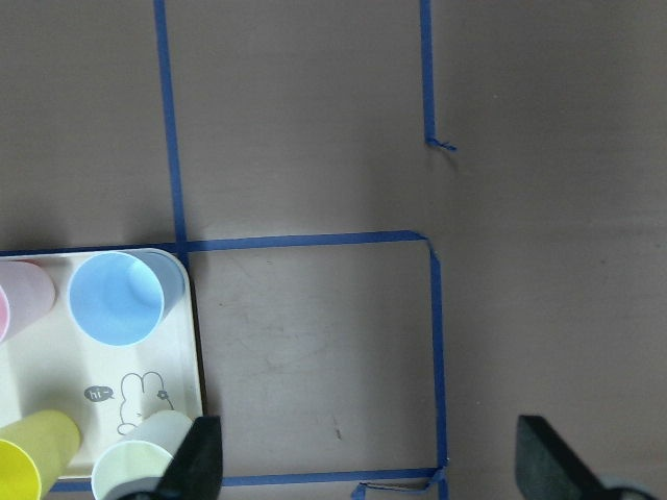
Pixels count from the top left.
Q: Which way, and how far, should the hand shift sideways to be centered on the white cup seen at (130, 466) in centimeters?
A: Left: 21 centimetres.
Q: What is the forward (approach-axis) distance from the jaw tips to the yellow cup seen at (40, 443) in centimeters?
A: 24 centimetres.
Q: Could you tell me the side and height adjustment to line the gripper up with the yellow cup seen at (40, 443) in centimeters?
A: Left: 27 centimetres, then down: 14 centimetres.
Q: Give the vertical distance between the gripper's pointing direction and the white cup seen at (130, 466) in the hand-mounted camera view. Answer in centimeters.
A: Down: 17 centimetres.
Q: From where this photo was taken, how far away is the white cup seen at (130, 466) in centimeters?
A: 45 centimetres.
